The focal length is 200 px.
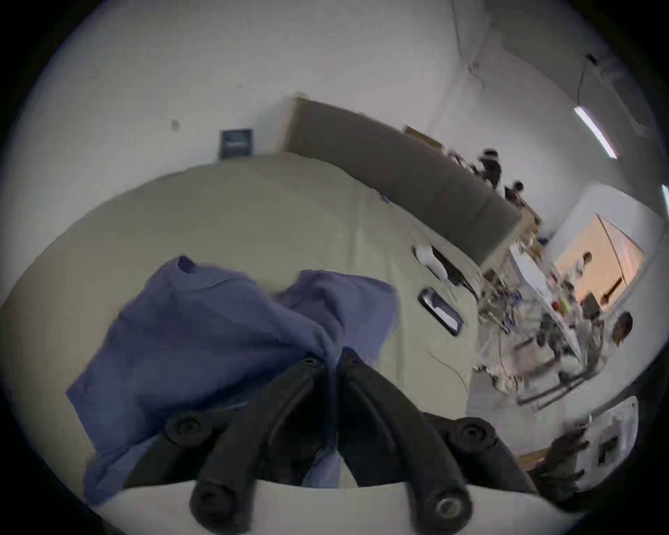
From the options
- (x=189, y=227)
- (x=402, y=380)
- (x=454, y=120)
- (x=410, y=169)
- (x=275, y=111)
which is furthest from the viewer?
(x=454, y=120)

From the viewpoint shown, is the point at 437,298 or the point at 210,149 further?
the point at 210,149

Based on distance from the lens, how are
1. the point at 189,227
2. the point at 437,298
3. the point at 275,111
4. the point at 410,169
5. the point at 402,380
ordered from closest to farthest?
the point at 402,380 < the point at 189,227 < the point at 437,298 < the point at 410,169 < the point at 275,111

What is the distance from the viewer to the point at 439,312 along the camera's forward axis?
1.471ft

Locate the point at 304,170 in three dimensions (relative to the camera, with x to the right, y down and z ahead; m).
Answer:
(-0.123, -0.400, 0.739)

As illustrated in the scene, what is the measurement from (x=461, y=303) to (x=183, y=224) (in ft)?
2.57

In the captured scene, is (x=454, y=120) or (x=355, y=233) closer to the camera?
(x=355, y=233)

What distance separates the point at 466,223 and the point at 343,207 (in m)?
0.47

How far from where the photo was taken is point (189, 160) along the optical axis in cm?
59.8

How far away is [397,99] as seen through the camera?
5.310 feet

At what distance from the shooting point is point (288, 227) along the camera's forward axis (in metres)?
0.48

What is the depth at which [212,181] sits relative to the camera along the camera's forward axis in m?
0.54

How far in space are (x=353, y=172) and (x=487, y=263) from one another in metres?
0.67

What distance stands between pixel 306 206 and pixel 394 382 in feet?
1.65

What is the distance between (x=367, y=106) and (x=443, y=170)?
134.5cm

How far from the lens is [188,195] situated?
18.17 inches

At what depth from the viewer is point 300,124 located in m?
0.78

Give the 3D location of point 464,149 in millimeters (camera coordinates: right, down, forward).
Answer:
(2833, -2589, 3187)

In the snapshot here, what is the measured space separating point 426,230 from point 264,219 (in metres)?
0.56

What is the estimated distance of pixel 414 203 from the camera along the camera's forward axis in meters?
0.69

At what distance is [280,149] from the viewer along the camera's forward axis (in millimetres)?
930

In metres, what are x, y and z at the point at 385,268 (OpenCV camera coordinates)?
(0.127, -0.001, 0.489)
